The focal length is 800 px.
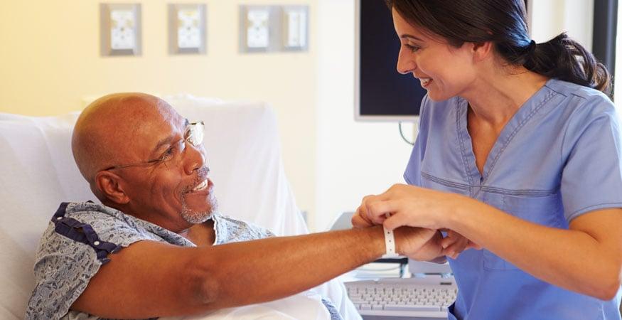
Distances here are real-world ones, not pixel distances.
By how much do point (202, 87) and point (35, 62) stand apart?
2.02 feet

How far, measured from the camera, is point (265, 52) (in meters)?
3.06

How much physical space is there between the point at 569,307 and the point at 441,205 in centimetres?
38

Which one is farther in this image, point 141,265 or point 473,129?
point 473,129

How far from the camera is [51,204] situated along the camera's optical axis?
1.71m

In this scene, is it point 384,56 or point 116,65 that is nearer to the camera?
point 384,56

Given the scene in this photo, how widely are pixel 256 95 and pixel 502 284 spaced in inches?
66.0

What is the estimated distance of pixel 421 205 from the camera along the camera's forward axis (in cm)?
138

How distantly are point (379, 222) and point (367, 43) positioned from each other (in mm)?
1147

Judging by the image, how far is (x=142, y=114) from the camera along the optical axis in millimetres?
1642

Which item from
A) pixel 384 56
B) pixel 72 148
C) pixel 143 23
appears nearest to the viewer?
pixel 72 148

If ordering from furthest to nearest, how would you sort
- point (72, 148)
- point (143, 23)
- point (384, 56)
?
point (143, 23)
point (384, 56)
point (72, 148)

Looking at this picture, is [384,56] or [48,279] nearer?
[48,279]

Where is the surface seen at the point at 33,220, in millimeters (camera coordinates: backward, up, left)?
(-1656, -127, 578)

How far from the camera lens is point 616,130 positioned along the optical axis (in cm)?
141

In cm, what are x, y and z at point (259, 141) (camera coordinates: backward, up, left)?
(-224, 5, 15)

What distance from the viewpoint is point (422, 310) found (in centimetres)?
208

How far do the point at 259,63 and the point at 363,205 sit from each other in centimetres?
169

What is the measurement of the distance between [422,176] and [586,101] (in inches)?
16.4

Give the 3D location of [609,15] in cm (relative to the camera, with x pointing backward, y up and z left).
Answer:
(-299, 54, -112)

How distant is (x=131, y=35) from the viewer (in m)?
2.95

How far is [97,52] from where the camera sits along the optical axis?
2949 millimetres

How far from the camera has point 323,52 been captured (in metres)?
3.28
